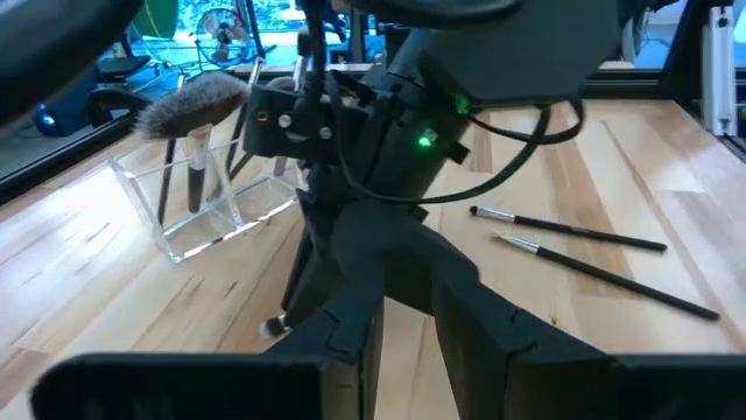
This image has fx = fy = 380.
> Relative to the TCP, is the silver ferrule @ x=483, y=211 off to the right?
Yes.
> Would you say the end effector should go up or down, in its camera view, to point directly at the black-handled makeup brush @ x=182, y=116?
Up.
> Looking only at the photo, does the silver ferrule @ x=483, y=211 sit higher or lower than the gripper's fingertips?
Higher.
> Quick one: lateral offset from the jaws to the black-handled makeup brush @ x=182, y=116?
Left 13.3cm.
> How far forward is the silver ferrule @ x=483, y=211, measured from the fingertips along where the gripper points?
About 21.0cm.
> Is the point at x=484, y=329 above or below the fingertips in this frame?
Below.
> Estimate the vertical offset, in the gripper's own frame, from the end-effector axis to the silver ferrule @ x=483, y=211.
Down 5.3cm.
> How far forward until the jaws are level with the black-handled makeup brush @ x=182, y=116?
About 14.8cm.
